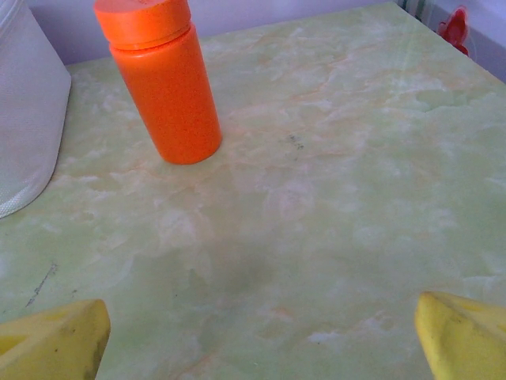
**Question:** In the wrist camera, up or down from the end effector centerline, how far is the white box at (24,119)?
a. up 2.6 centimeters
b. down 2.6 centimeters
**Answer:** a

**Question:** What is the remaining forward travel for the fingers to reach the white box?
a. 26.8 centimeters
b. 15.5 centimeters
**Answer:** b

**Question:** What left-right shift would put the TCP in line with the white box?
a. right 17.1 centimeters
b. left 17.1 centimeters
**Answer:** b

**Question:** In this picture, the orange bottle is left of the gripper or right?
a. left
b. right
**Answer:** a

**Question:** depth from camera for the orange bottle
a. 31.1 centimeters
b. 10.7 centimeters
c. 18.2 centimeters
**Answer:** c

**Question:** Please report the up or down distance, in the wrist camera image, between the gripper's pointing line and the orange bottle.
a. up 5.3 centimeters
b. down 5.3 centimeters
**Answer:** a

